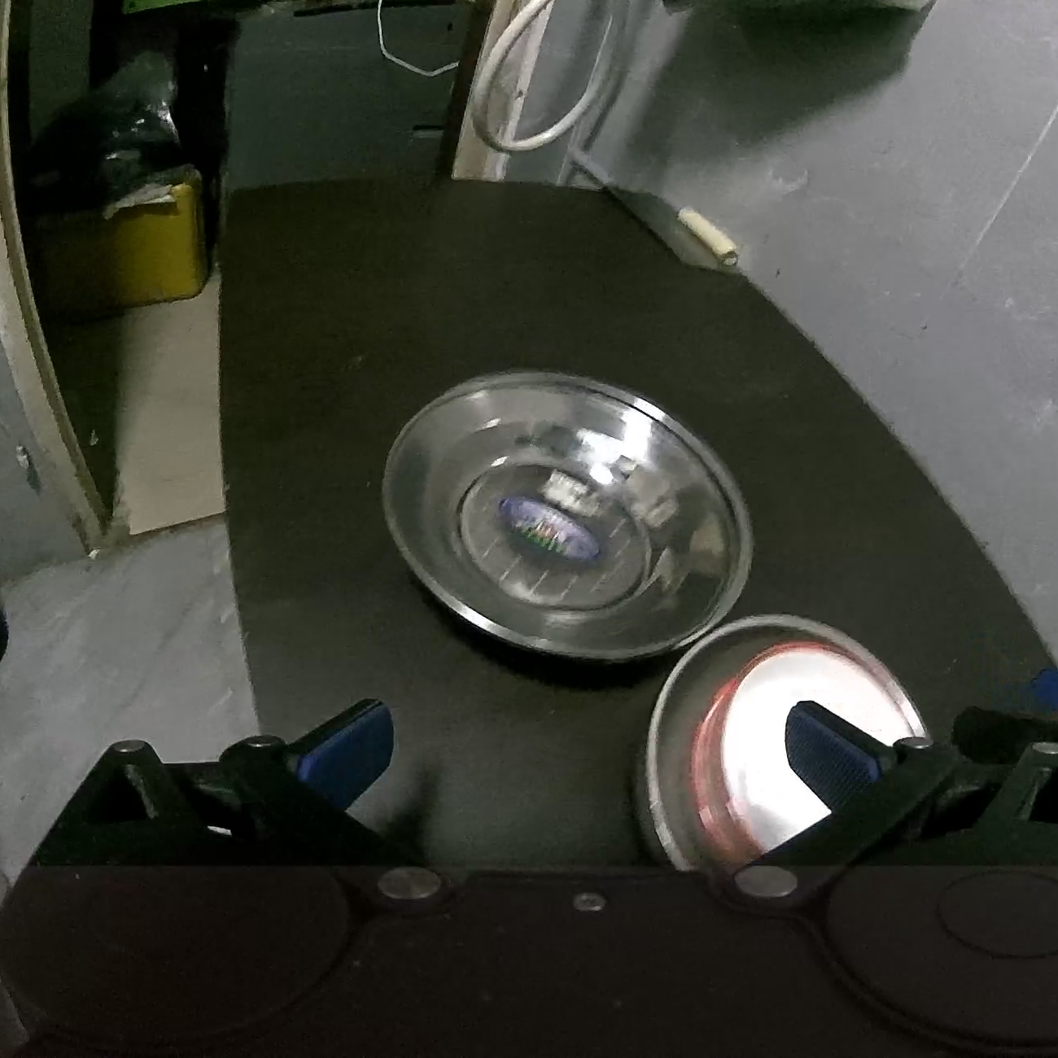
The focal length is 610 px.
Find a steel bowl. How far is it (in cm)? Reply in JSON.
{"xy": [754, 733], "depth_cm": 18.1}
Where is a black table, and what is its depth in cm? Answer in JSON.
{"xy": [436, 326], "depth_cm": 36.4}
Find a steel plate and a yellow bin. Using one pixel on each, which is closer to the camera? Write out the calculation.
Steel plate: at (566, 522), depth ≈ 28.4 cm
Yellow bin: at (127, 245), depth ≈ 108.6 cm
Comparison: 28.4 < 108.6
Closer to the camera: steel plate
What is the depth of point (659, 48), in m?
0.545
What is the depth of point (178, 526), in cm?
101.3
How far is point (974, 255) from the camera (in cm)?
35.3
